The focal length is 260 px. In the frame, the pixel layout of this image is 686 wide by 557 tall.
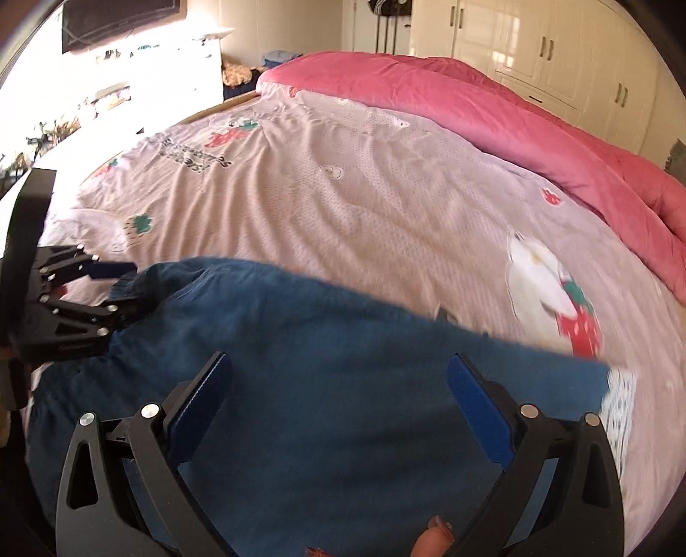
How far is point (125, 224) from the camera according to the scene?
0.244 meters

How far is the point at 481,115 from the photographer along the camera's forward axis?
36.7cm

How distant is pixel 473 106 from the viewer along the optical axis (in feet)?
1.225

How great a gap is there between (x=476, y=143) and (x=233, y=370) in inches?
19.92

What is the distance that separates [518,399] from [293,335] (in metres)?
0.158

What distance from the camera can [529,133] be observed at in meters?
0.330

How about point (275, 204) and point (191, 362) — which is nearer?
point (191, 362)

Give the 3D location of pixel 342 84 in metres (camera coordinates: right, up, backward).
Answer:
(0.004, 0.466, -0.489)

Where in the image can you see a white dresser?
(128, 77)

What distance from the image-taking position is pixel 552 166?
1.068 ft

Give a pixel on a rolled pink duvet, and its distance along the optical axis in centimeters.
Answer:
(514, 124), 34.1 centimeters

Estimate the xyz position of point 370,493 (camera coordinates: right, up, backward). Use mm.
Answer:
(16, -114, -107)

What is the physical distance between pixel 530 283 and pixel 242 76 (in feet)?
5.930

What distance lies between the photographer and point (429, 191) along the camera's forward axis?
11.30 inches

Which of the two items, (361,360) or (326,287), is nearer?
(361,360)

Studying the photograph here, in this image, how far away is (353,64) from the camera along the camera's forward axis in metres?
0.533

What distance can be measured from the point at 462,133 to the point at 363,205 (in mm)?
313

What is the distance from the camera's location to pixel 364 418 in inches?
5.35

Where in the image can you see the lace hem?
(618,406)

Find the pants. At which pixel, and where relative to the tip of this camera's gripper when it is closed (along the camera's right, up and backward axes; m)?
(325, 385), offset (-0.010, -0.025, -0.020)

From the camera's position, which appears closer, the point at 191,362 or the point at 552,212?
the point at 191,362
